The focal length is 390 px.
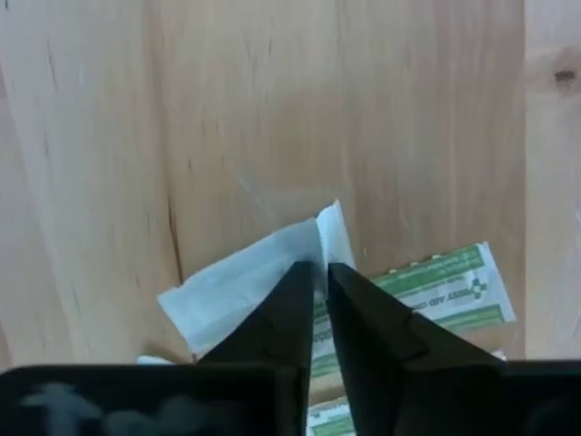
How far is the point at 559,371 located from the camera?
0.035 m

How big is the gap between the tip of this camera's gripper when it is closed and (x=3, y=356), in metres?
0.095

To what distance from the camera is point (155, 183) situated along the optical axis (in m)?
0.093

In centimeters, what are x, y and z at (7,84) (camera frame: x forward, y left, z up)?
(9.2, 6.7, 3.2)

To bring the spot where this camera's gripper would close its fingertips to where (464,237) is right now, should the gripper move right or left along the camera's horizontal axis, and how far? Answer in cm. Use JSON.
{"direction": "right", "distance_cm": 3.0}

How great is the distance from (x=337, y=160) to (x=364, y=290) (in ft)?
0.096

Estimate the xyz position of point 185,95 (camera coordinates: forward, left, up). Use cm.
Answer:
(8.9, 2.4, 2.8)

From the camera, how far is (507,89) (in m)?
0.085

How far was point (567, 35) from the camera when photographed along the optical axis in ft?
0.268

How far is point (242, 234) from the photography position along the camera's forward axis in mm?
93

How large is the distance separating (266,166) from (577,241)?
2.97 inches

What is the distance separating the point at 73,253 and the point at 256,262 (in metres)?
0.046

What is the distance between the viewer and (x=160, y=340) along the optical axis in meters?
0.103

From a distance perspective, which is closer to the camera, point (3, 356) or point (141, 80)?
point (141, 80)

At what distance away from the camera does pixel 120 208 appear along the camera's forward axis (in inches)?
3.72

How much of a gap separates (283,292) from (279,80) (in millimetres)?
47

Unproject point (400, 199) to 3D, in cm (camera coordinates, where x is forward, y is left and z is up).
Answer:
(8.9, -2.5, 0.4)

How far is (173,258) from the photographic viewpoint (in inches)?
3.78

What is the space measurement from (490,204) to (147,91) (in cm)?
8.4

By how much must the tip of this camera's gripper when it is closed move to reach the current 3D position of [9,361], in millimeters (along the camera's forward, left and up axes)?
(2, 91, -22)

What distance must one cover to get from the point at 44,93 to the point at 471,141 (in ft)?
0.327

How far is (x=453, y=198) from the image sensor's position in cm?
9.1

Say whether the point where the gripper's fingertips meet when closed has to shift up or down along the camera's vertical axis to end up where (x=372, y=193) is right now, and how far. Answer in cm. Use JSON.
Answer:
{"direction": "up", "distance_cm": 2.4}
